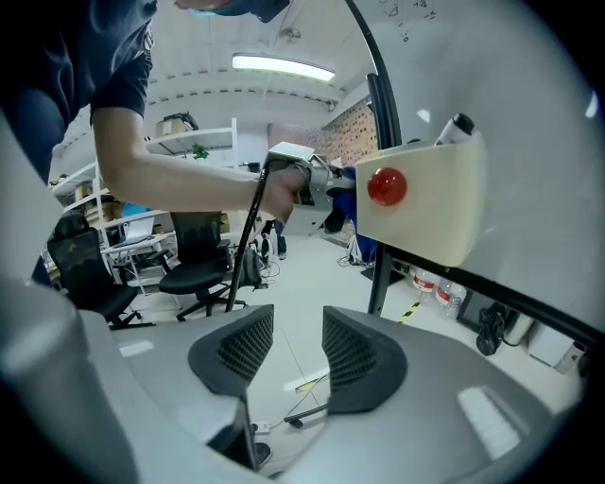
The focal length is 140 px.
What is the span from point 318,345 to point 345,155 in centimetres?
260.4

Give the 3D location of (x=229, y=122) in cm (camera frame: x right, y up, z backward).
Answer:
(-116.7, 195.3, -183.4)

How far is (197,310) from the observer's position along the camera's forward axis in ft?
3.54

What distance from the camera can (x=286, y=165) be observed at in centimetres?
20.9

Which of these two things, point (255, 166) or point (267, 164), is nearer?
point (267, 164)

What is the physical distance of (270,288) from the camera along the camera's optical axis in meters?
1.49

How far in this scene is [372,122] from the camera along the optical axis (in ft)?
4.87

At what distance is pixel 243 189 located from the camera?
19.3 centimetres

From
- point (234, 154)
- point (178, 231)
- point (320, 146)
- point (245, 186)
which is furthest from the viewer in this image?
point (320, 146)

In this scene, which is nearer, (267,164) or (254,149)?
(267,164)

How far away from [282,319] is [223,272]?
58.9cm

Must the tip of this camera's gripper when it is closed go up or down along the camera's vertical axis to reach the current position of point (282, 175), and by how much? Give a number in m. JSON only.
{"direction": "up", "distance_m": 0.149}

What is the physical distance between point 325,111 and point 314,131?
0.61 meters

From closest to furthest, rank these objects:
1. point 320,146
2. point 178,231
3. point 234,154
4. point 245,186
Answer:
point 245,186 < point 178,231 < point 234,154 < point 320,146

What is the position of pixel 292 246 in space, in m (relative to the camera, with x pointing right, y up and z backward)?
(-0.137, -0.146, -2.927)

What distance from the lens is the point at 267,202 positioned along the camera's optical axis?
8.13 inches

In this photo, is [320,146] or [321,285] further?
[320,146]

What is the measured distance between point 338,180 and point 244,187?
0.15 meters

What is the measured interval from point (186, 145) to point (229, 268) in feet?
5.65

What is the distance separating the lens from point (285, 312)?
1134mm

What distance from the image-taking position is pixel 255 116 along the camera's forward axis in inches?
74.01

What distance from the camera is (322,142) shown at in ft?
8.54

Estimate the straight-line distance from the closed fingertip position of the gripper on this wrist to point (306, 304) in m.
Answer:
1.23

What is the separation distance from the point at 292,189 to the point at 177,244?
4.525 feet

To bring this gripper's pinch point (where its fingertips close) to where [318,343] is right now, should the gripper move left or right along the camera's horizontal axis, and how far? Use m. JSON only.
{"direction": "right", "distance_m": 0.132}

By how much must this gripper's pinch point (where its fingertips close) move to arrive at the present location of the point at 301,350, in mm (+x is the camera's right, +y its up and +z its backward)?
(19, -661, -670)

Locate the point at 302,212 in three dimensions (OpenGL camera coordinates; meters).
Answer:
(0.005, 0.036, -0.188)
